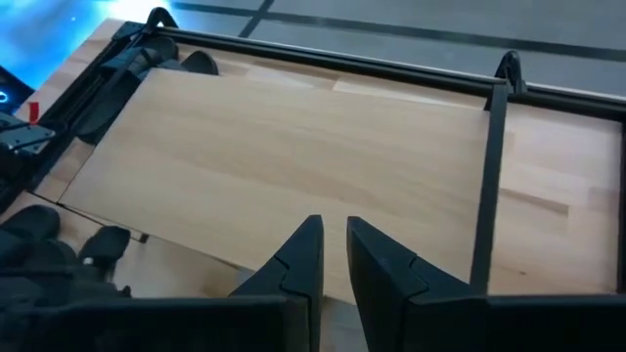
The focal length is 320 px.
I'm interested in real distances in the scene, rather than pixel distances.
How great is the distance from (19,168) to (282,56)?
502 mm

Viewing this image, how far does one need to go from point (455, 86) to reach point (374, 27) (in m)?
1.549

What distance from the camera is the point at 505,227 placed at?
37.8 centimetres

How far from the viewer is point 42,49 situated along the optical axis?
227.7 centimetres

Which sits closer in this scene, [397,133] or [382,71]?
[397,133]

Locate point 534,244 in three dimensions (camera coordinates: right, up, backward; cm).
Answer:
(25.6, -8.0, -36.3)

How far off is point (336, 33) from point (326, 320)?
5.977ft

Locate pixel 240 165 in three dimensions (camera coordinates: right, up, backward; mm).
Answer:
(-70, 10, -311)

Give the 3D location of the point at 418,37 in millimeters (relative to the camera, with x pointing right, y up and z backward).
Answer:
(579, 757, -1735)

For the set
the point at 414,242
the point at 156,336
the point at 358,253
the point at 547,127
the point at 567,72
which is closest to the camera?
the point at 156,336

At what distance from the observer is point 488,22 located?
1.702 meters

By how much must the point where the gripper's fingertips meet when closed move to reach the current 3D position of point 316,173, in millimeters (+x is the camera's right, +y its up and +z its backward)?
(-7, 20, -180)

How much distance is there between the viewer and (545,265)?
1.151 feet

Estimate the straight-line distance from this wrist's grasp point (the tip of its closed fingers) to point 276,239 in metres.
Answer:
0.167

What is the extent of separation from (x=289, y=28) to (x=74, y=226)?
1.784 m

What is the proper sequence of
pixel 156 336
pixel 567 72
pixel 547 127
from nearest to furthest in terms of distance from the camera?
pixel 156 336
pixel 547 127
pixel 567 72

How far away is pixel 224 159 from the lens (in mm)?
319

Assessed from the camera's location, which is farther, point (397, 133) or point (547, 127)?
point (547, 127)

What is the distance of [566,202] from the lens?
378 millimetres

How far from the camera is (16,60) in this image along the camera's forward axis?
228.2 centimetres

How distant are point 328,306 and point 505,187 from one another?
10.47 inches

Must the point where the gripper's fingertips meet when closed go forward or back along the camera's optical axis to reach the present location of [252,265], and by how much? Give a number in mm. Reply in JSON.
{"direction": "forward", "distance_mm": 151}

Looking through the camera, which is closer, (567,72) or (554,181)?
(554,181)

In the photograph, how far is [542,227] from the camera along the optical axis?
1.214 ft

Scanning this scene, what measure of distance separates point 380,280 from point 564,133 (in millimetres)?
477

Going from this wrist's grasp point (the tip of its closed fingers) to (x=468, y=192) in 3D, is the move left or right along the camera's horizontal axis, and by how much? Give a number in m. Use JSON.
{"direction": "right", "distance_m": 0.114}

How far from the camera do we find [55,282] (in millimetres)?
225
